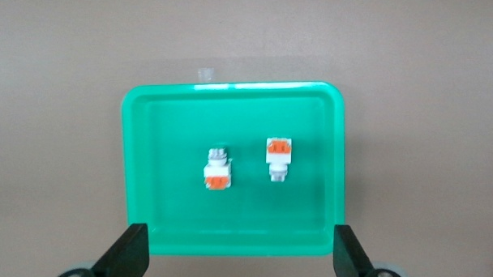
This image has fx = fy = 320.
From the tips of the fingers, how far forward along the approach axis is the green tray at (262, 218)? 330 millimeters
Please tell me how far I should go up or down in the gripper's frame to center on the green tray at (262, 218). 137 millimeters down
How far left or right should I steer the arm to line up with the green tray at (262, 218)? 10 millimeters to the right
